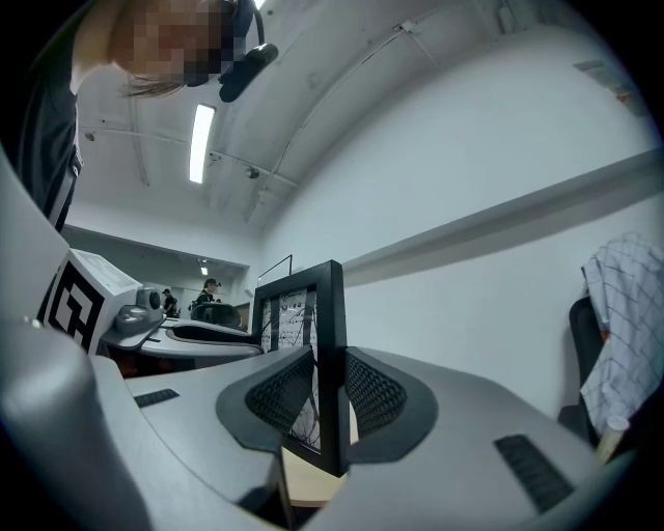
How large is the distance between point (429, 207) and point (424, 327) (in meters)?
0.695

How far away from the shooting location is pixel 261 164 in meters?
2.071

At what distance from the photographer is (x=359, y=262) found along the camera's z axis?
1240 mm

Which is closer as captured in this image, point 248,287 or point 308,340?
point 308,340

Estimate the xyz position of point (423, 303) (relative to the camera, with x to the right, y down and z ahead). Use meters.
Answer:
(0.560, 0.218, 0.852)

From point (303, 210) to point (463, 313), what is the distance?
6.556ft

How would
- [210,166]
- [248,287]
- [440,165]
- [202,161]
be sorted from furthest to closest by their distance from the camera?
[248,287] → [210,166] → [202,161] → [440,165]

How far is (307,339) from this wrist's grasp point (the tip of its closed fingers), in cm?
1.3

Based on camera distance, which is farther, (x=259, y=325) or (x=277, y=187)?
(x=277, y=187)

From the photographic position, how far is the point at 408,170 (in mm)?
910

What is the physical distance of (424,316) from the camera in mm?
830

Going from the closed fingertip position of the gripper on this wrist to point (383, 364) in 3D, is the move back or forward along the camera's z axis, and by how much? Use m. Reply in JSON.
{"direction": "back", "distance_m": 0.032}

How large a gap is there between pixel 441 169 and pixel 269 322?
44.32 inches

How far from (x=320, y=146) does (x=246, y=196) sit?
5.884 feet

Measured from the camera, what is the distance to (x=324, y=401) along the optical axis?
0.096 metres

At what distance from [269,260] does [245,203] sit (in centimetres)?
139.5

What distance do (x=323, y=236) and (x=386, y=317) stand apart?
0.948m

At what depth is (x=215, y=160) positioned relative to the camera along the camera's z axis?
1801 millimetres

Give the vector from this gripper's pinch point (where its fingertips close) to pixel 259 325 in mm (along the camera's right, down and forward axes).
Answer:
(-63, 4, 36)

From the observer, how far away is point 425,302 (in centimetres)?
84.3

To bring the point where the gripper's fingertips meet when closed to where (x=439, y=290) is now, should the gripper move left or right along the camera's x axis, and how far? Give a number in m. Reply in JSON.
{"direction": "right", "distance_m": 0.632}

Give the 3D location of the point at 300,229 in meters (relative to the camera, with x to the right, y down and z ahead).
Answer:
(-0.392, -0.484, 1.964)

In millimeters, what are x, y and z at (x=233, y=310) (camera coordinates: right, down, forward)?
(-667, 299, 960)

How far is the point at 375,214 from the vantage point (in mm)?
1080

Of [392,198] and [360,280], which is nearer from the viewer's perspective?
[392,198]

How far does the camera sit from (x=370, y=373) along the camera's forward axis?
0.073m

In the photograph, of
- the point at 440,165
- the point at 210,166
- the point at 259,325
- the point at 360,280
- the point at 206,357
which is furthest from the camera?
the point at 210,166
